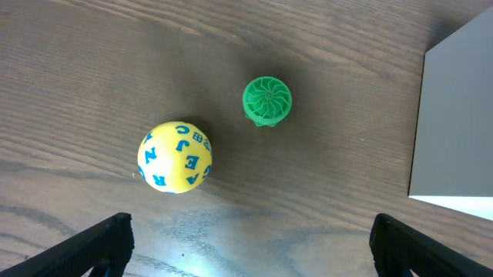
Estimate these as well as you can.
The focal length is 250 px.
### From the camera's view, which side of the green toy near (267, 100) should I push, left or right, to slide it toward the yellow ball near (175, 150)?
right

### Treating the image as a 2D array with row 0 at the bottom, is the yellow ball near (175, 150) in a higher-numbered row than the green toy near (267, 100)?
no

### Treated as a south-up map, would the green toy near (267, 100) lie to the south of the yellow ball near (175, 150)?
yes

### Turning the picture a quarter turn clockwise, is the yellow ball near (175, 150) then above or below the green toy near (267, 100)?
above

